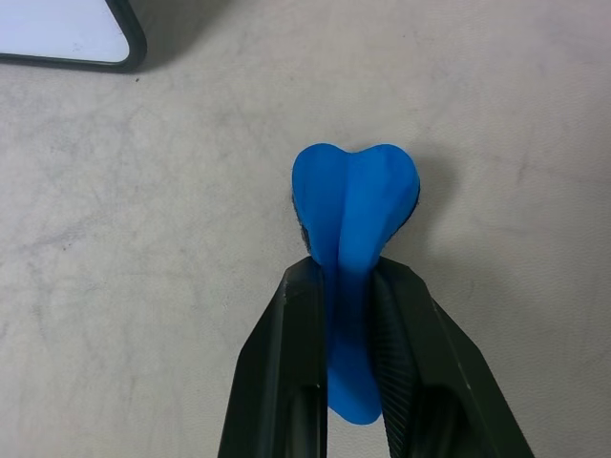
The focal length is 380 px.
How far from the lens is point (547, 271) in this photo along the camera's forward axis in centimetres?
10.7

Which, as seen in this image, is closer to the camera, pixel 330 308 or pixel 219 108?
pixel 330 308

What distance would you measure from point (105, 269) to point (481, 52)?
14.1 centimetres

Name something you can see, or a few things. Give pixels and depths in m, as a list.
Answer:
- eraser (354, 205): 0.092 m

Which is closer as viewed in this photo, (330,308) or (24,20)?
(330,308)

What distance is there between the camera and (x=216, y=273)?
0.119m

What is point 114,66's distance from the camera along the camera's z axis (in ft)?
0.418

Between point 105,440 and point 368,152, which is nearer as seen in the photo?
point 368,152

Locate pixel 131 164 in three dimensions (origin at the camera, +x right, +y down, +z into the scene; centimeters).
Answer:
(-5.7, -2.2, 12.6)

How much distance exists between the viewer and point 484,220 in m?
0.111

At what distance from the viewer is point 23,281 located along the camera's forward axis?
0.126 meters

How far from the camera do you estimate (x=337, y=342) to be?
0.091m

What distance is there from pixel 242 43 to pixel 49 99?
71 millimetres

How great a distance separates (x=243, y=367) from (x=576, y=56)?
136mm

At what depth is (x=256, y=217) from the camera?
0.390 ft

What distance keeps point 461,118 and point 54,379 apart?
0.155 metres

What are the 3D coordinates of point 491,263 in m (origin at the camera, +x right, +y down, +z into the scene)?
(0.055, 0.010, 0.108)

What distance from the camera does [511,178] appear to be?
11.3cm
